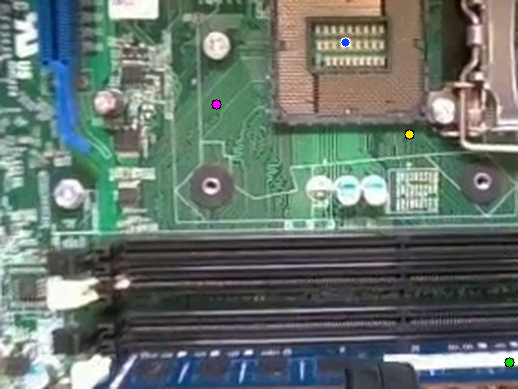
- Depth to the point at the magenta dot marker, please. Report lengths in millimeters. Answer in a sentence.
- From where the picture was taken, the point at the magenta dot marker is about 199mm away.
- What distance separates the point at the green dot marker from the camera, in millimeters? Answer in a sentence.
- From the viewpoint of this photo, the point at the green dot marker is 179mm away.
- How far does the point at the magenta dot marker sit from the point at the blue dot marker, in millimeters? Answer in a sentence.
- The point at the blue dot marker and the point at the magenta dot marker sit about 39mm from each other.
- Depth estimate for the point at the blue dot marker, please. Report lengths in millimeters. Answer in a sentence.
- In this image, the depth of the point at the blue dot marker is roughly 195mm.
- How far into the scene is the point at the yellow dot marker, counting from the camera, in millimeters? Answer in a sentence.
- The point at the yellow dot marker is at a depth of 197mm.
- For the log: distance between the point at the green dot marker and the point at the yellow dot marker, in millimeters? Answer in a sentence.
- The 3D distance between the point at the green dot marker and the point at the yellow dot marker comes to 66mm.
